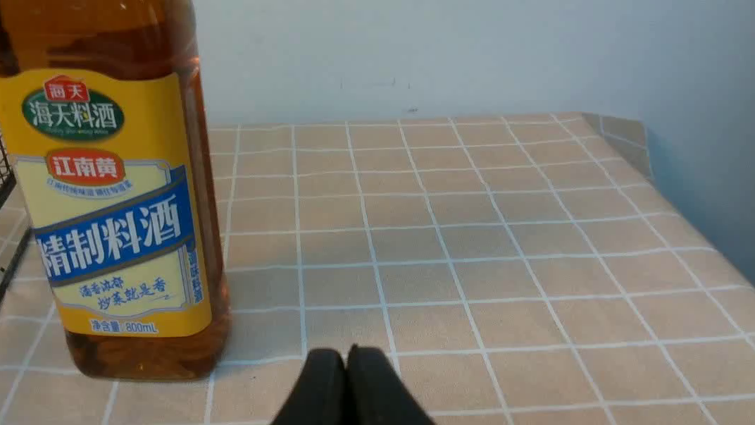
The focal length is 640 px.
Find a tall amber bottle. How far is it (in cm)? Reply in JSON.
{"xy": [84, 27], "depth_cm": 22.1}
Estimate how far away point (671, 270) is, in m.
0.40
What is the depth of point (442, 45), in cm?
56.9
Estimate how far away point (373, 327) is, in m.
0.36
